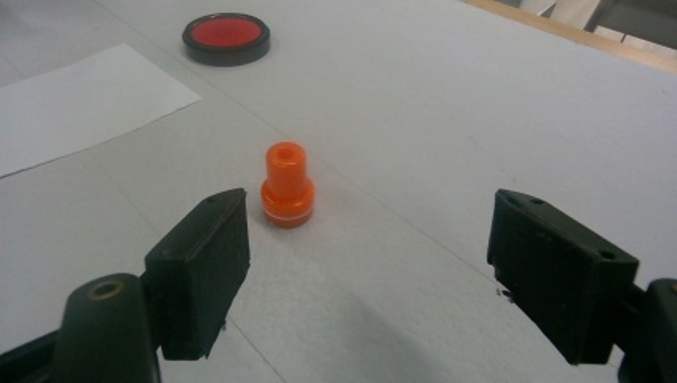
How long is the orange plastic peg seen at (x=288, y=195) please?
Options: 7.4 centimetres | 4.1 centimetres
4.1 centimetres
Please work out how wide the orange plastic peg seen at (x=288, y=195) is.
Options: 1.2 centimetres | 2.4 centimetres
2.4 centimetres
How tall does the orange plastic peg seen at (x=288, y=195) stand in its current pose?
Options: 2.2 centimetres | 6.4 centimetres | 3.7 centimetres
3.7 centimetres
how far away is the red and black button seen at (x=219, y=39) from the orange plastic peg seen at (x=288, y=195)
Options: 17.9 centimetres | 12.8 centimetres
17.9 centimetres
